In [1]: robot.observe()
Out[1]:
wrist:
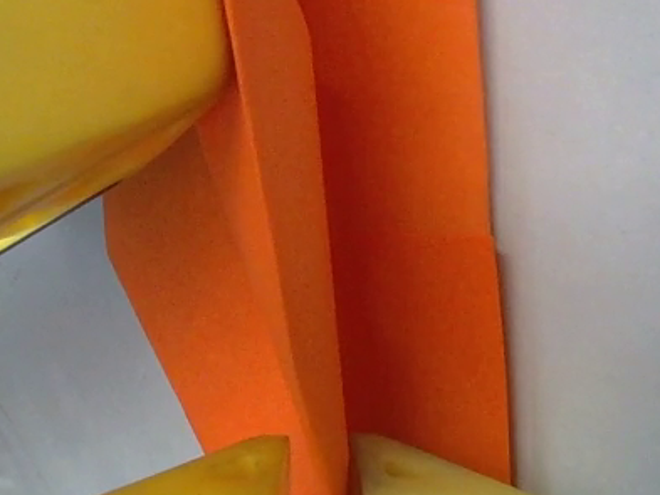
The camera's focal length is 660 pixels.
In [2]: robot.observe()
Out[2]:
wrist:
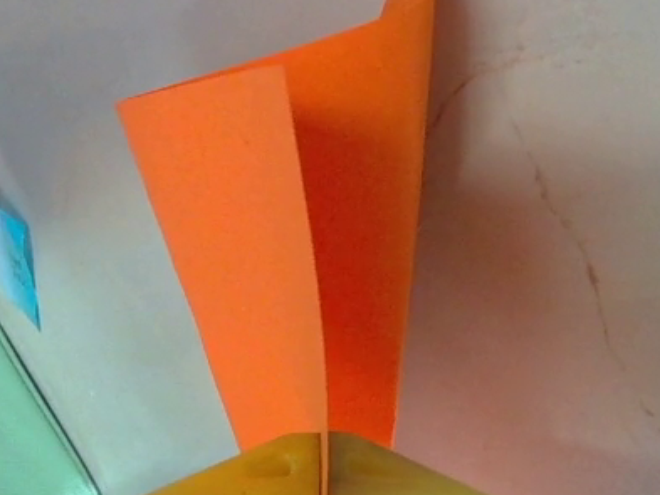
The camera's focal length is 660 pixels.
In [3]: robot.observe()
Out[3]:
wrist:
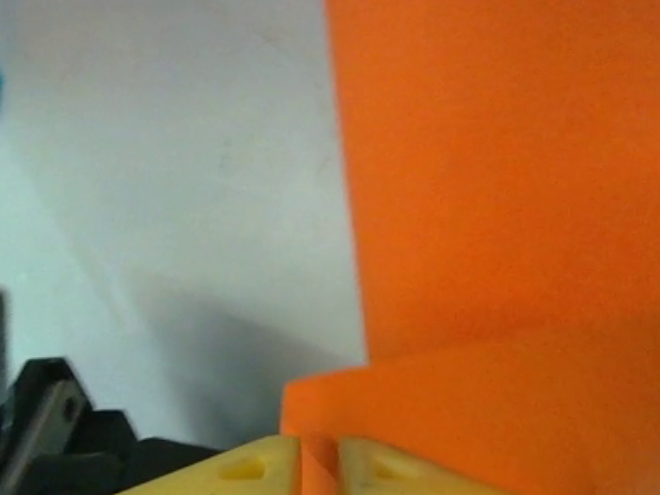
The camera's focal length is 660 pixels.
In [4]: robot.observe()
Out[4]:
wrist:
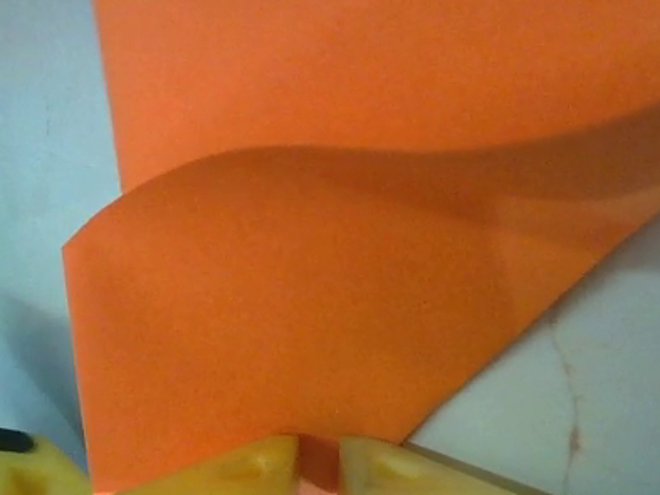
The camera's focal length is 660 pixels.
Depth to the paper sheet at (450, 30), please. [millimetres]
65

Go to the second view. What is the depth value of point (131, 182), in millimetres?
201

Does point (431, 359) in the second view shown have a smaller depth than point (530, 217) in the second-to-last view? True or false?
False.

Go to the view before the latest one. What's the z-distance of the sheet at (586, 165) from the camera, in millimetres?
88

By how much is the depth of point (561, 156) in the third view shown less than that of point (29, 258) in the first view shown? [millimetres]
103

